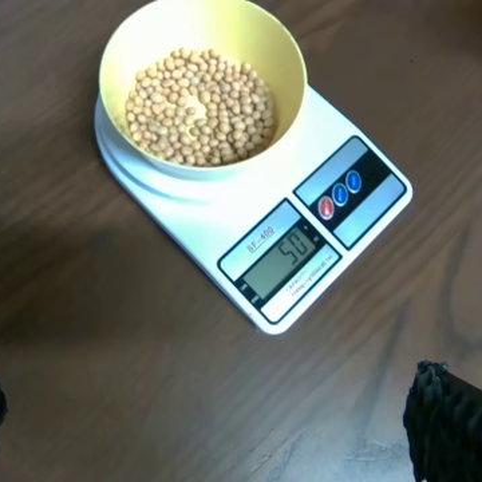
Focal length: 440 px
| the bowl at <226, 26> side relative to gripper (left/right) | Right. |
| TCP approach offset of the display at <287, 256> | 0.18 m. |
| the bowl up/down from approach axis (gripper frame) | 0.07 m up. |
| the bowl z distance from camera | 0.29 m. |
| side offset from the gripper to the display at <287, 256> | 0.05 m to the right. |
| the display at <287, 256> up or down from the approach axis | Down. |
